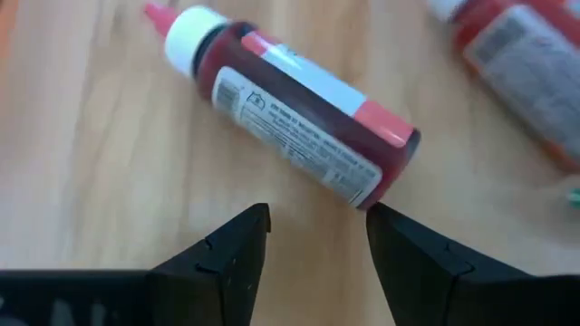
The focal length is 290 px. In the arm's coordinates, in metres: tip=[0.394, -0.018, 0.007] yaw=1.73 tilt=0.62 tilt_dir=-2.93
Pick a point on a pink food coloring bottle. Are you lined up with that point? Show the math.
Pink food coloring bottle: at (294, 114)
Where the gripper would land if lowered straight down: (317, 219)
Gap right in the picture ≈ -0.007 m
Gap up in the picture ≈ 0.030 m
Picture right, in the arm's axes = (cos(yaw), sin(yaw)) = (cos(1.73), sin(1.73)) = (-0.159, 0.987)
Picture up, in the arm's axes = (-sin(yaw), cos(yaw)) = (-0.987, -0.159)
Move = gap right * picture right + gap up * picture up = -0.007 * (-0.159, 0.987) + 0.030 * (-0.987, -0.159) = (-0.028, -0.012) m
New position = tip + move = (0.394, -0.018) + (-0.028, -0.012) = (0.366, -0.030) m
Length of the move = sqrt((-0.028)^2 + (-0.012)^2) = 0.030 m
Lined up (within 0.02 m)? 0.030 >= 0.02, so no
